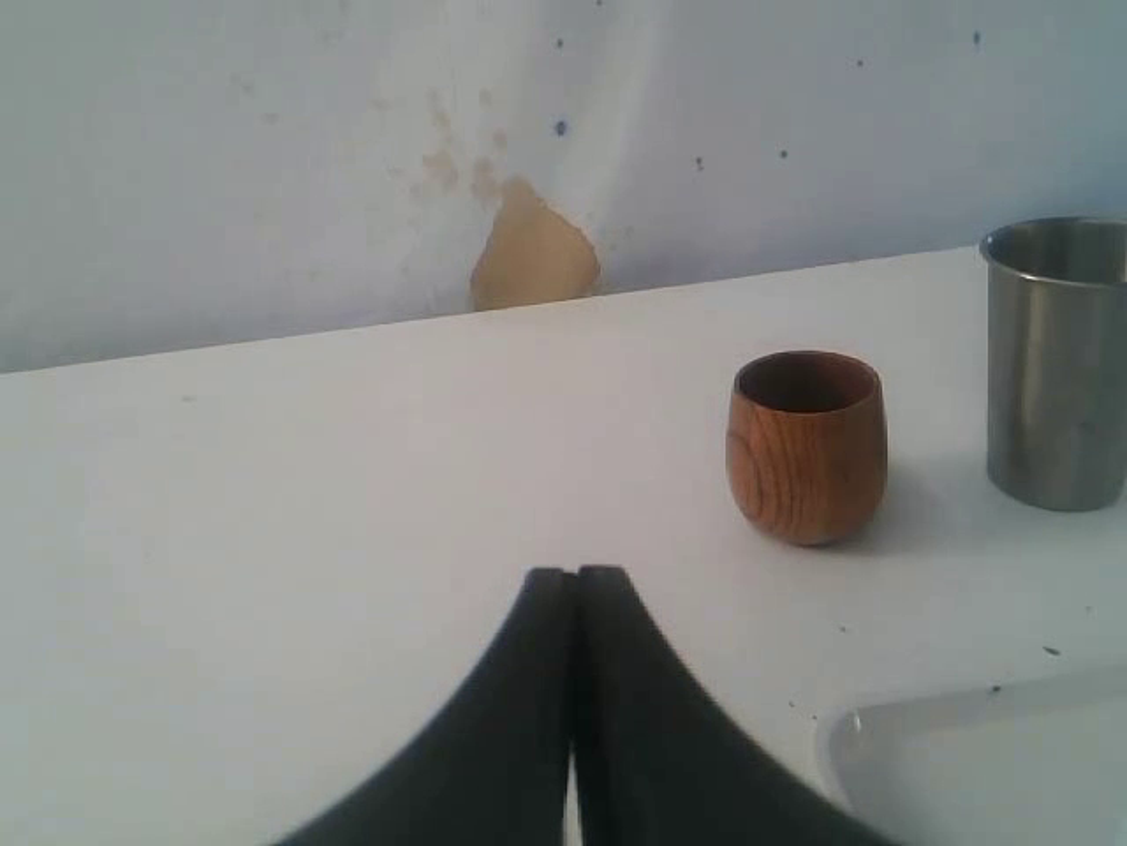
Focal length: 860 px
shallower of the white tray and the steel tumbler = The white tray
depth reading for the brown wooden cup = 379 millimetres
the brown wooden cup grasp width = 71 millimetres
